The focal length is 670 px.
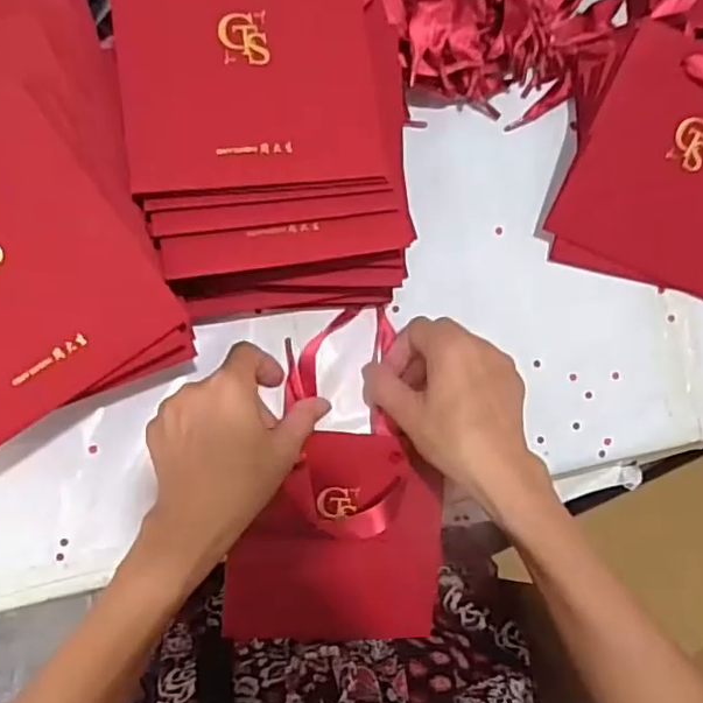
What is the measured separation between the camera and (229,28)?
404 mm

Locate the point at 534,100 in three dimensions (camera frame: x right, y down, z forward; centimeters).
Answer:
(13.7, -18.4, 52.0)

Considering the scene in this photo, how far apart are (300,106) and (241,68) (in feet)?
0.126

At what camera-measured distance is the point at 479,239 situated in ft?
1.627

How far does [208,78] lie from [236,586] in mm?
300

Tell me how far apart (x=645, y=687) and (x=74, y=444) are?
0.378 meters

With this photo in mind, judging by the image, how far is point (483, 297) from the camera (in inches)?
19.27

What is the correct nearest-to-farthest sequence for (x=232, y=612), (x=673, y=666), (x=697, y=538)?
(x=673, y=666)
(x=232, y=612)
(x=697, y=538)

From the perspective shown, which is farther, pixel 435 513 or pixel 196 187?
pixel 435 513

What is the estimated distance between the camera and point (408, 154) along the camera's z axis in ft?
1.640

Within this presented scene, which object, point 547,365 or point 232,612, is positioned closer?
point 232,612

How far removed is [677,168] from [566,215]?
0.080m

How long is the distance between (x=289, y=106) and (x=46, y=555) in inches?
12.27

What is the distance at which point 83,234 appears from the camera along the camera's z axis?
358 mm

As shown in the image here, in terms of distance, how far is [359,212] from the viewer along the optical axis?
403mm

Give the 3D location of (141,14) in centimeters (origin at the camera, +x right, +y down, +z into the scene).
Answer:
(-11.3, -18.1, 39.2)

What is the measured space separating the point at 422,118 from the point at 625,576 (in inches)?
22.94

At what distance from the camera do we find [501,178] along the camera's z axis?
50.6cm

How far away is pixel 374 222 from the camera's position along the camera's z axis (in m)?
0.406

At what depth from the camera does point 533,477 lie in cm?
38.5

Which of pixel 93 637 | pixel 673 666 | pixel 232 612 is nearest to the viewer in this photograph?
pixel 93 637

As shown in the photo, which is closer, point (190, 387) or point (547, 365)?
point (190, 387)

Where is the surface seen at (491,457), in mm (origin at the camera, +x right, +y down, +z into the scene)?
(81, 62, 381)
